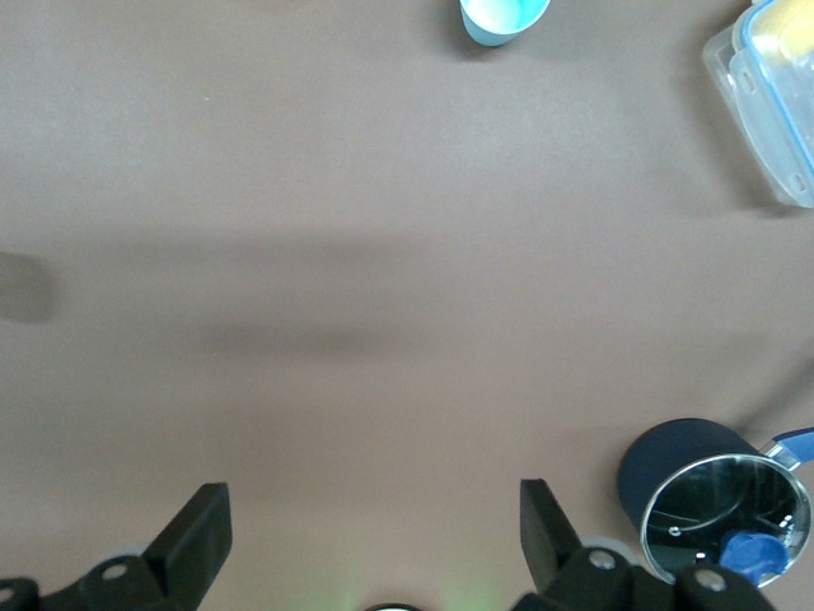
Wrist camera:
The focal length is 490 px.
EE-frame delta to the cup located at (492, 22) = Right 9.0 cm / up 28.8 cm / forward 32.4 cm.
